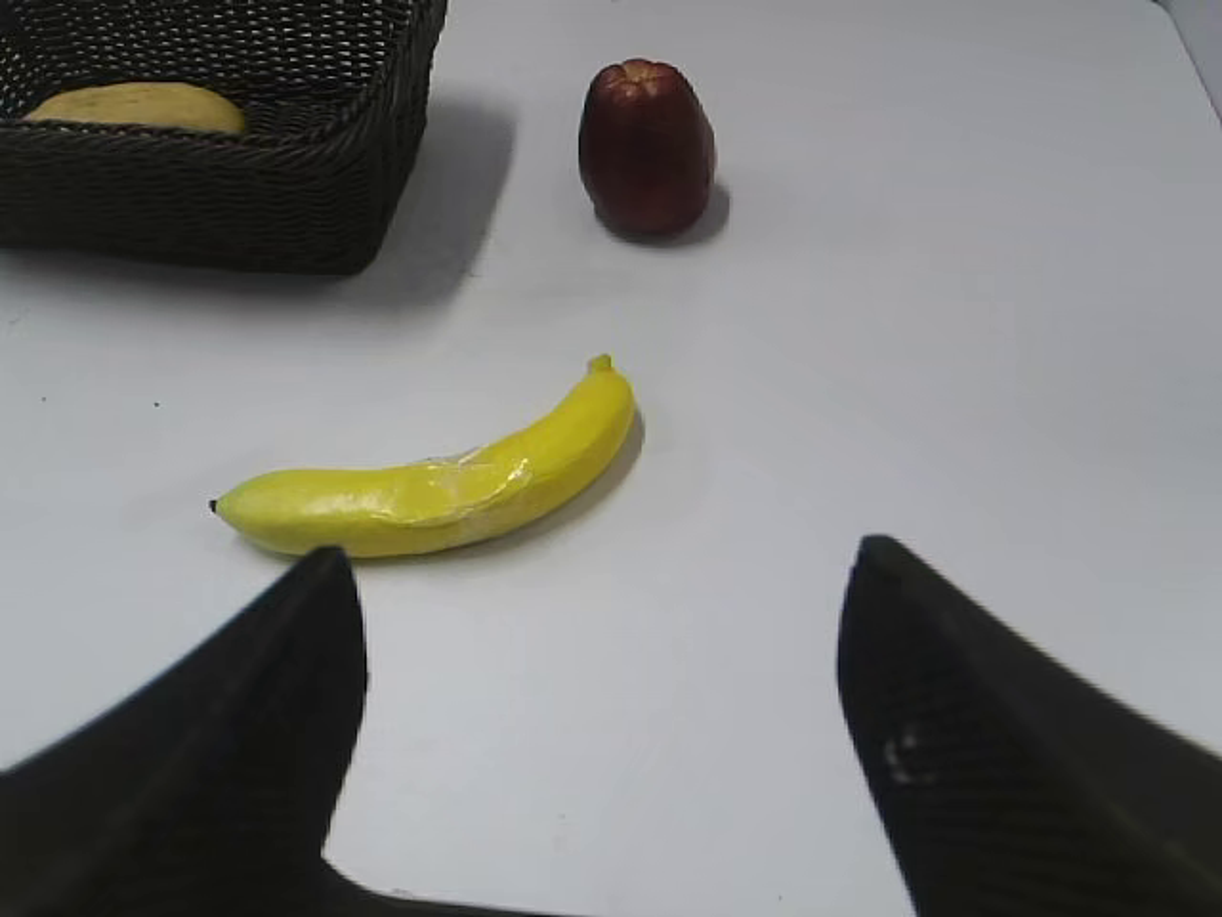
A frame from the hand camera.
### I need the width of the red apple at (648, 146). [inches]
2.7 in.

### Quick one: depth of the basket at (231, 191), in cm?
42.7 cm.

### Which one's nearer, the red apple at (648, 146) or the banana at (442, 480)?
The banana.

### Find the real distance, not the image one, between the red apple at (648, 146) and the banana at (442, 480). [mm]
196 mm.

